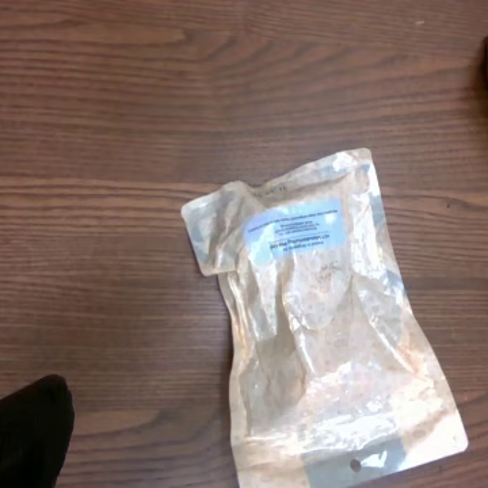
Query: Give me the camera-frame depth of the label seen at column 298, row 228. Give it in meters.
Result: About 0.307m
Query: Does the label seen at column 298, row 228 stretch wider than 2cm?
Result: Yes
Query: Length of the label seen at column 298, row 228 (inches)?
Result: About 2.8in
